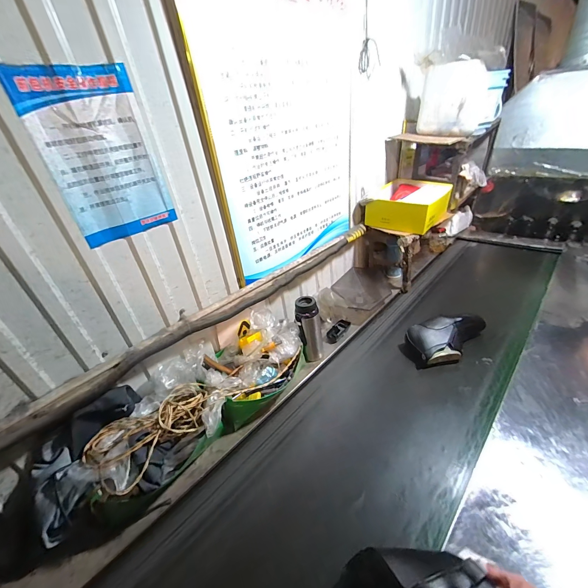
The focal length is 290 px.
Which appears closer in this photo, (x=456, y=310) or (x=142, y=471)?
(x=142, y=471)

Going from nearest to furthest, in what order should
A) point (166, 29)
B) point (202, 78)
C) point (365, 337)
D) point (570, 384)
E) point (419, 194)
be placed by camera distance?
point (166, 29)
point (202, 78)
point (570, 384)
point (365, 337)
point (419, 194)

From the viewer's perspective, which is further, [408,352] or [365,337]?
[365,337]

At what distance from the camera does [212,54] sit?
2.084ft

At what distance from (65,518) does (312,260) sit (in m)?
0.977

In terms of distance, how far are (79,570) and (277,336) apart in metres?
0.700

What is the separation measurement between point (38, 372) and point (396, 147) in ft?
4.978

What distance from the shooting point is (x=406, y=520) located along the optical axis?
611 millimetres

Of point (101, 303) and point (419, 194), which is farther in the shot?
point (419, 194)

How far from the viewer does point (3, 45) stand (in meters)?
0.439

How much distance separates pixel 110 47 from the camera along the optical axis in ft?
1.731

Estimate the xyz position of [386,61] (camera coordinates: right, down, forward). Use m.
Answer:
(0.345, -0.861, 1.082)

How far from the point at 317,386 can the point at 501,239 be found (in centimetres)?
131.5

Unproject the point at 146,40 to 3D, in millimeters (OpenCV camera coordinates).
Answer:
(-283, -487, 563)

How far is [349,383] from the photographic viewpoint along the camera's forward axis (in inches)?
39.00

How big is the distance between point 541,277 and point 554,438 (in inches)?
32.47

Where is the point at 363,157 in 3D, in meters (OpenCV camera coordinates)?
(0.288, -0.566, 1.210)

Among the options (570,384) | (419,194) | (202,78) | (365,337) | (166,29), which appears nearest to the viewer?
(166,29)

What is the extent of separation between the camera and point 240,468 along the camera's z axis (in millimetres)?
772

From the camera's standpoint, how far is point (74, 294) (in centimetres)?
62.6

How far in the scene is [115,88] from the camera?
0.553 m

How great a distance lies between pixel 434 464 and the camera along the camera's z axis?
2.325 ft

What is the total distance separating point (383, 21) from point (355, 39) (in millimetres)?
163
